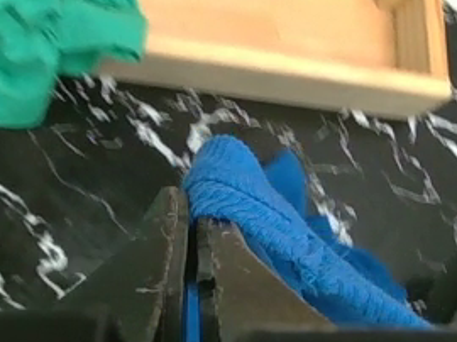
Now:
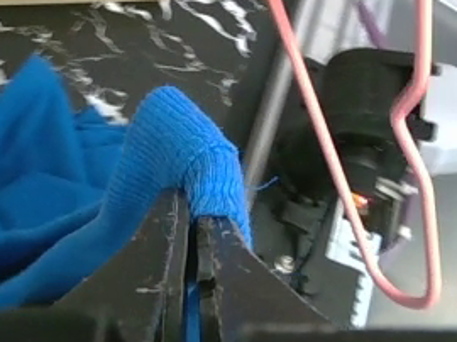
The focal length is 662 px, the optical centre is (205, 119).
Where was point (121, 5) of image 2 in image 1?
[368, 118]
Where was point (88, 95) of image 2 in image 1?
[321, 206]
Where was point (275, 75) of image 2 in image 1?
out of view
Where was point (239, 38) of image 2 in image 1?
out of view
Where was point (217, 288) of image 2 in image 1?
on the gripper
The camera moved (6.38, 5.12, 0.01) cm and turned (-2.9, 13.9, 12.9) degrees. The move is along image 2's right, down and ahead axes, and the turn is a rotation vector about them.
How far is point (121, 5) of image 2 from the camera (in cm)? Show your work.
Same point in image 1: (368, 118)
Lens distortion: small
Without the rotation = (368, 118) rotated by (2.9, -13.9, -12.9) degrees = (198, 67)
Parallax in x = 198 - 121 = 77 px
Pixels from centre = 198 - 205 = -7 px
Depth = (focal length * move right - pixels from centre * move ahead) / parallax = (662 * 6.38 - (-7) * 0.01) / 77 = (4223.56 - (-0.07)) / 77 = 4223.63 / 77 = 54.9 cm
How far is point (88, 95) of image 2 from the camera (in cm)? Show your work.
Same point in image 1: (321, 206)
Lens distortion: small
Without the rotation = (321, 206) rotated by (2.9, -13.9, -12.9) degrees = (173, 162)
Parallax in x = 173 - 88 = 85 px
Pixels from centre = 173 - 205 = -32 px
Depth = (focal length * move right - pixels from centre * move ahead) / parallax = (662 * 6.38 - (-32) * 0.01) / 85 = (4223.56 - (-0.32)) / 85 = 4223.88 / 85 = 49.7 cm
